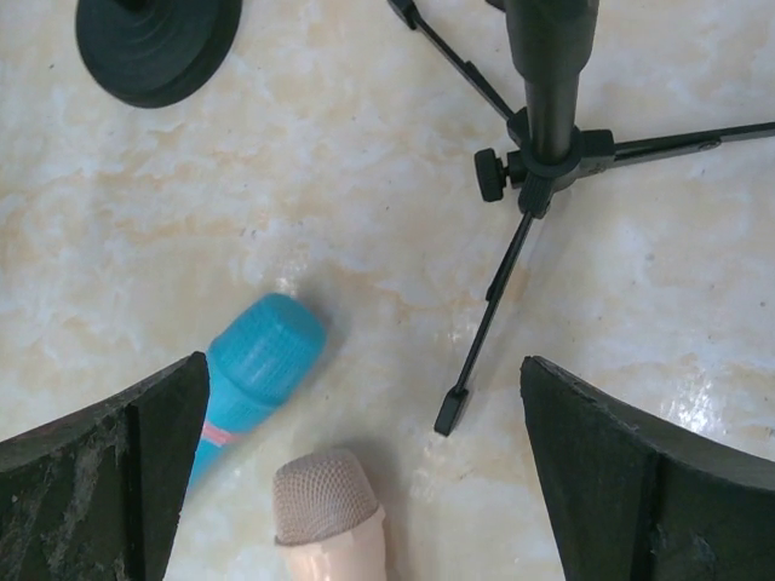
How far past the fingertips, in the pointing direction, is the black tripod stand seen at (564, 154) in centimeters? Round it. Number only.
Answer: 8
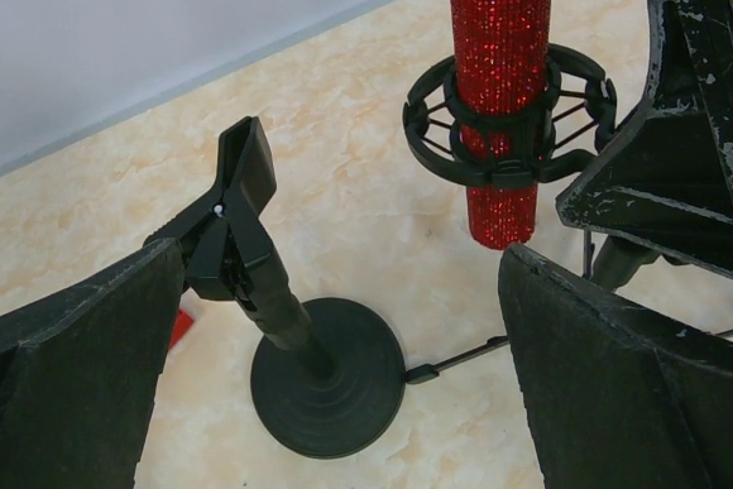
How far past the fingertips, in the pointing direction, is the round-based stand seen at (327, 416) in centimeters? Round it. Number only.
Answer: 4
